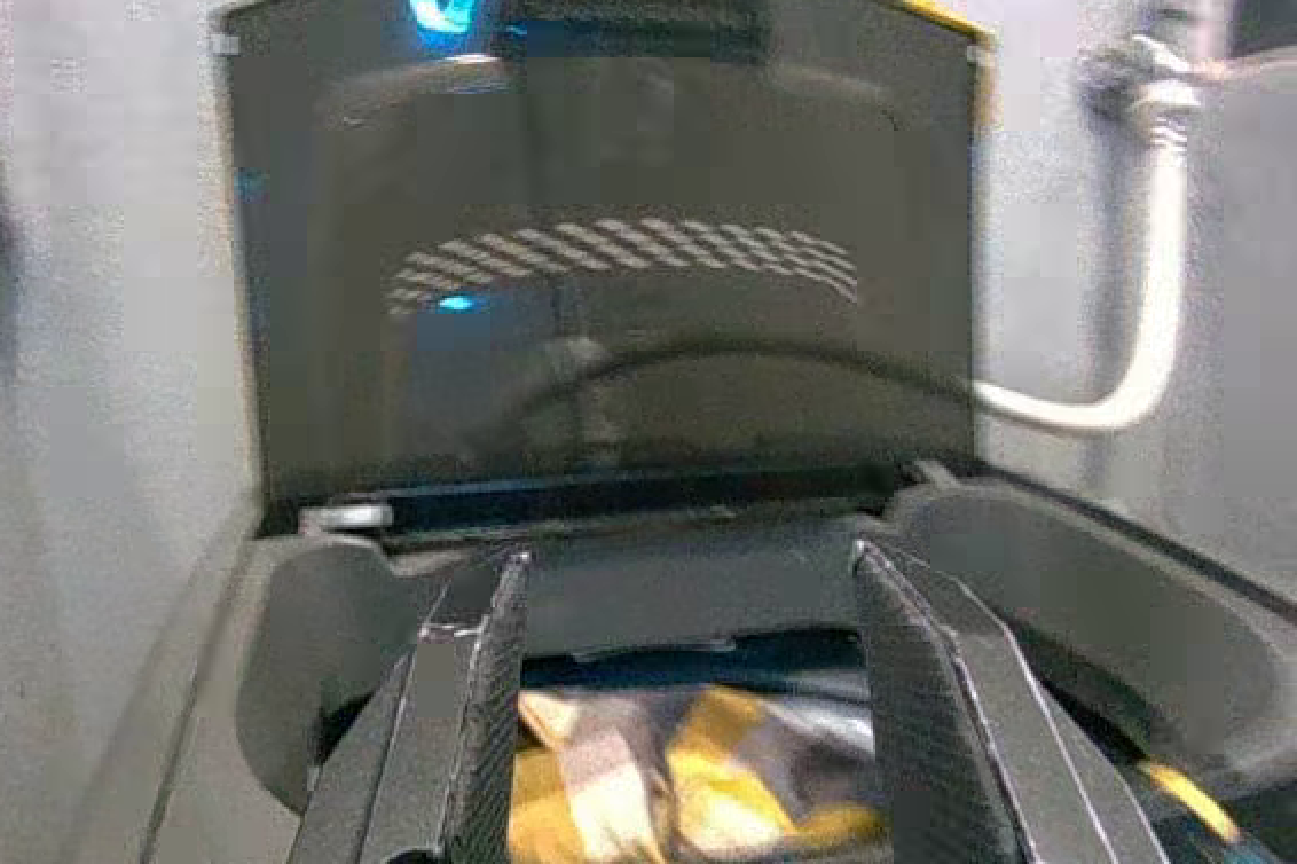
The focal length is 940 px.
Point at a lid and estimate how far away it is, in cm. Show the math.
Location: (592, 214)
Opposite edges: (245, 241), (969, 191)
Apparent span = √((969 - 245)² + (241 - 191)²) = 726 px
Actual span ≈ 40.8 cm
Depth = focal length · actual span / apparent span = 940 · 40.8 / 726 = 52.8 cm
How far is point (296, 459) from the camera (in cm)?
48.7
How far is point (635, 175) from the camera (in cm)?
50.7
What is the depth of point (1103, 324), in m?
0.78
